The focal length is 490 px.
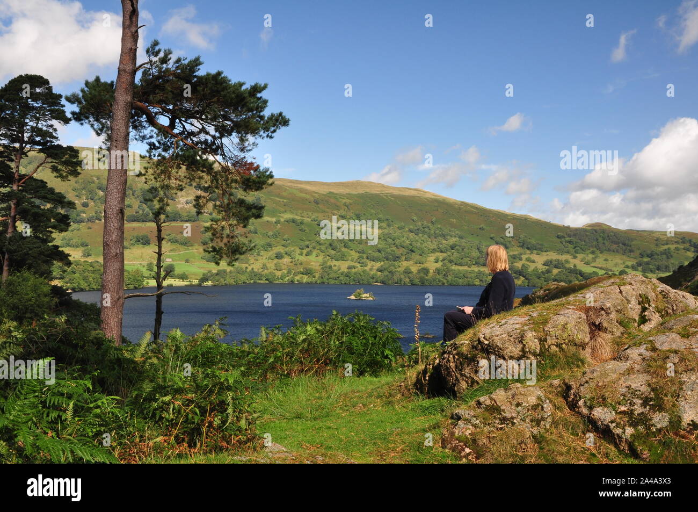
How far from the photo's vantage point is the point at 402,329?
71250 millimetres

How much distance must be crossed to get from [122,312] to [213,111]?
19.8 ft

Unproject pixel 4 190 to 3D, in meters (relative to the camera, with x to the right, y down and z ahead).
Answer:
(-26.19, -4.93, 37.47)

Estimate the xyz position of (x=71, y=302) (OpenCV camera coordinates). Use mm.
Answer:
(-22958, 3815, 40781)

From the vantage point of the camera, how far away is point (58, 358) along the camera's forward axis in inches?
297

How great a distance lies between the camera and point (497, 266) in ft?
28.0

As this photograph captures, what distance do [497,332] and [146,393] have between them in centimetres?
492

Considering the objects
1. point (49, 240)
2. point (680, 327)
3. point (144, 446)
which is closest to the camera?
point (144, 446)

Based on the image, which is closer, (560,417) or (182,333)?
(560,417)

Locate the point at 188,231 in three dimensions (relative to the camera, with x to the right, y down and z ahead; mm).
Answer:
(-7788, -1174, 23984)

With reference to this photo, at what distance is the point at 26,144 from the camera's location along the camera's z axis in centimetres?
3525

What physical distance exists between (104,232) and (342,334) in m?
6.10

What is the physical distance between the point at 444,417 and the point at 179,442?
11.1ft

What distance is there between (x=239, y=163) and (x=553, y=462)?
487 inches

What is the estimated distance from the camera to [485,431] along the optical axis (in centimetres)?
572

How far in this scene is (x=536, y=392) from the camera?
610 cm

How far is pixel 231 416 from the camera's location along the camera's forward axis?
18.7 feet

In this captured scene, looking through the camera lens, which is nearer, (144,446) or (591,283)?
(144,446)

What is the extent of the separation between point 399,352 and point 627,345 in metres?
6.58

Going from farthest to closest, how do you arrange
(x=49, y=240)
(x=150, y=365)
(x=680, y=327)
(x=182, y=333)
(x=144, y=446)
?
(x=49, y=240) → (x=182, y=333) → (x=150, y=365) → (x=680, y=327) → (x=144, y=446)

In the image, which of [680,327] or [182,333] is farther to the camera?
[182,333]

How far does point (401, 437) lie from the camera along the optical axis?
6305 mm

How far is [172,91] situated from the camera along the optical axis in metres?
13.8
